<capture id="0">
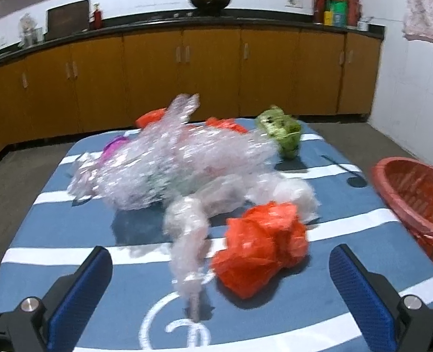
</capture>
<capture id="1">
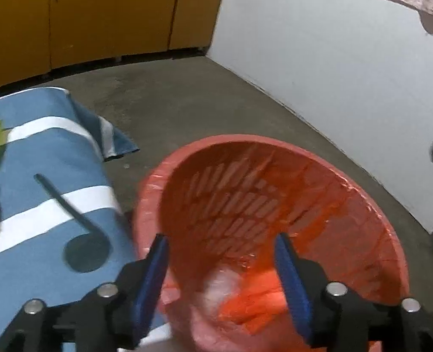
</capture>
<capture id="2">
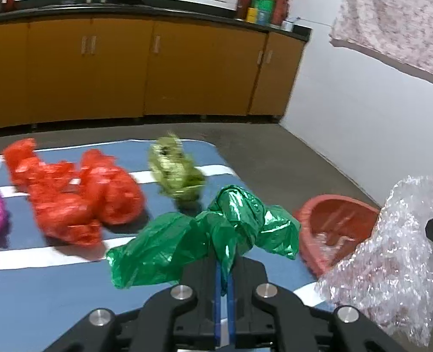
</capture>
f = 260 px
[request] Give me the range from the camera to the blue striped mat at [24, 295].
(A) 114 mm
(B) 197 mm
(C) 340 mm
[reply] (B) 197 mm
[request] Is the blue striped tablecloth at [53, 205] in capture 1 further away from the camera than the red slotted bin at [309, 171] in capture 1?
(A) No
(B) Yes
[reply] (A) No
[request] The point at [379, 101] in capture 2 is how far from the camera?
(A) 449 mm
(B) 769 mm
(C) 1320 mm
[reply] (C) 1320 mm
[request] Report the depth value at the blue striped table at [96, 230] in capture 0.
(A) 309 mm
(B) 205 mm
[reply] (A) 309 mm
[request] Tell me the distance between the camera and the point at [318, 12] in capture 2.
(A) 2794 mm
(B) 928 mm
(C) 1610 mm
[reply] (C) 1610 mm
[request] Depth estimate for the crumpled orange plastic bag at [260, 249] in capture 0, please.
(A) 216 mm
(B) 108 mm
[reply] (A) 216 mm
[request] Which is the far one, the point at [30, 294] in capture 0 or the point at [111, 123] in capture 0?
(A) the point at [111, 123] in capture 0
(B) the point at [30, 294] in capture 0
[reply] (A) the point at [111, 123] in capture 0
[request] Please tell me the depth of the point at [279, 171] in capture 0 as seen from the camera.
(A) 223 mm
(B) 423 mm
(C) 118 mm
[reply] (B) 423 mm
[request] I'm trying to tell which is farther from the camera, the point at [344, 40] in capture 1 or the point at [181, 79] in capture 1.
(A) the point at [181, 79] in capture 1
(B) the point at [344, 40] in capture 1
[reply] (A) the point at [181, 79] in capture 1
